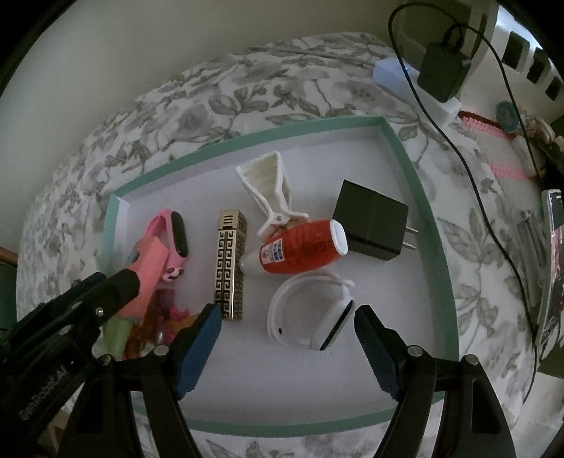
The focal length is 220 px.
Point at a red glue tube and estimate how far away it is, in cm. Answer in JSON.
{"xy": [306, 247], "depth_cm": 11.9}
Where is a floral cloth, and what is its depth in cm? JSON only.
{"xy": [273, 85], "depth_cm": 21.5}
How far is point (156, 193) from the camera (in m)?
0.200
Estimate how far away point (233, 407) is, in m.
0.140
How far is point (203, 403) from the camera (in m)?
0.143
